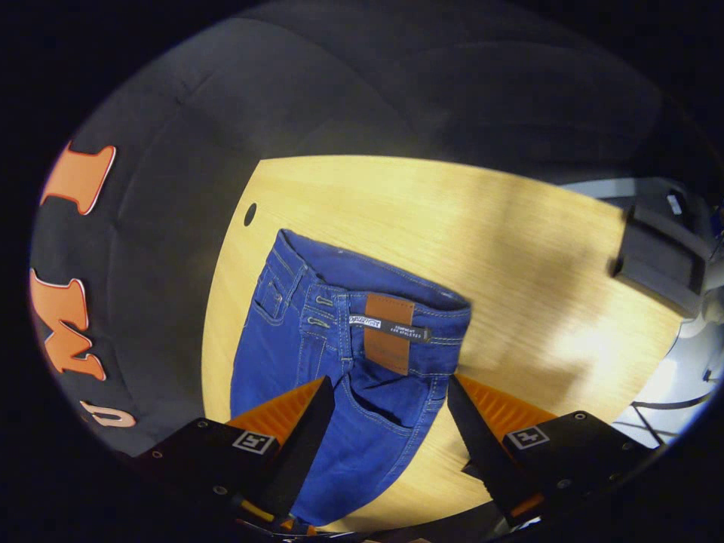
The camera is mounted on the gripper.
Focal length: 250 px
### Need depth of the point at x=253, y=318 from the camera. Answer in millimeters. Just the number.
331

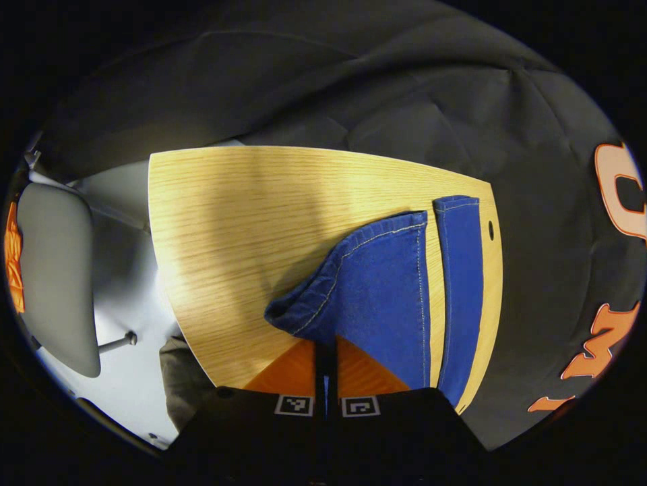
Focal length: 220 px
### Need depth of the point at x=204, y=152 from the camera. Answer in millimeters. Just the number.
103

